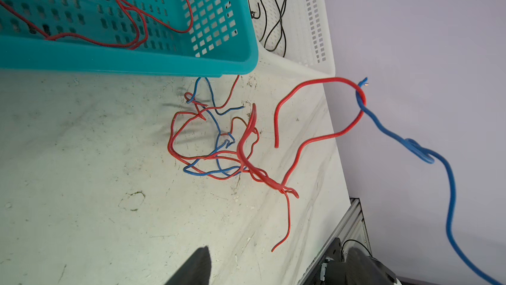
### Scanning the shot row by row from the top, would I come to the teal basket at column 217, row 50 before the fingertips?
yes

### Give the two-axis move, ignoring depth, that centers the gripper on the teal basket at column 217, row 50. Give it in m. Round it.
left: 0.08 metres, then up: 0.07 metres

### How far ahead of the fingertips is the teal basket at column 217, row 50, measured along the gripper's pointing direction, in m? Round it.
0.23 metres

